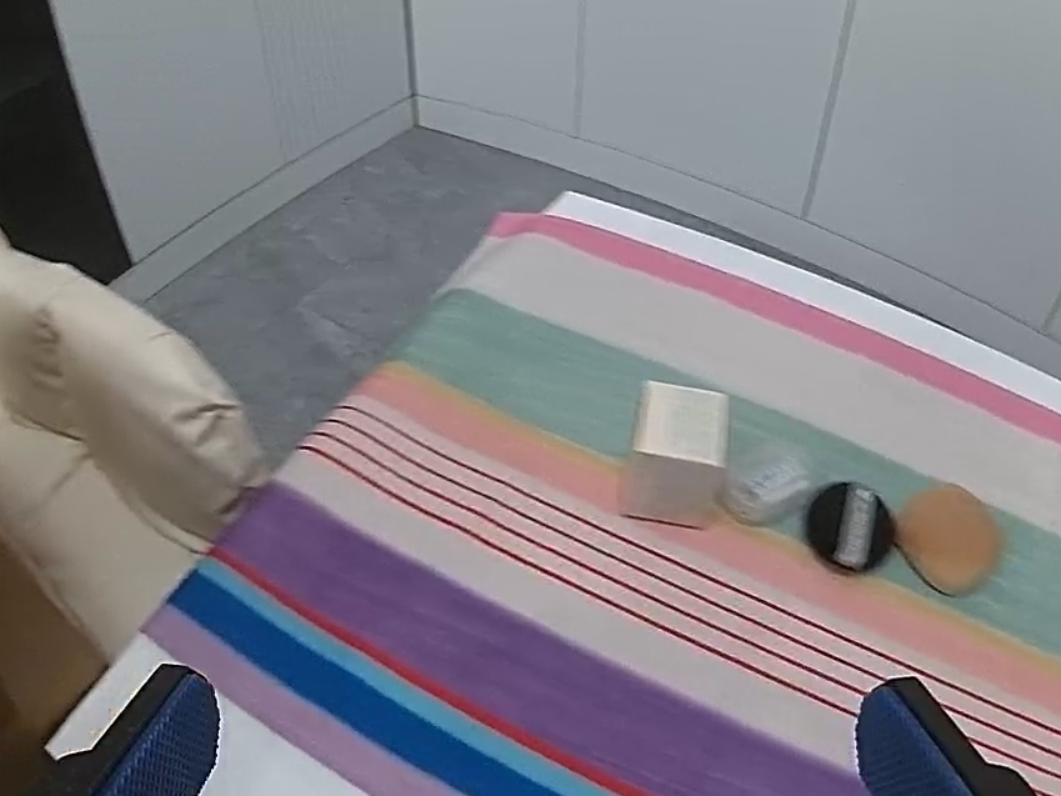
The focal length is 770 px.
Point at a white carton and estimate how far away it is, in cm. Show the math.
Position in the image: (676, 454)
Edges: (666, 523), (692, 388)
Apparent size = √((692 − 666)² + (523 − 388)²) = 137 px
Physical size ≈ 7.0 cm
Distance = focal length × physical size ÷ apparent size = 770 × 7.0 ÷ 137 = 39.3 cm
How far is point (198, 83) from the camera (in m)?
1.115
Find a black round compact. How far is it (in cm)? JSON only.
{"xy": [851, 526], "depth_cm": 38.0}
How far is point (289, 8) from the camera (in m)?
1.181
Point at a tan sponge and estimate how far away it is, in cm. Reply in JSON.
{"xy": [949, 539], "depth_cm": 37.4}
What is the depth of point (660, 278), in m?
0.532
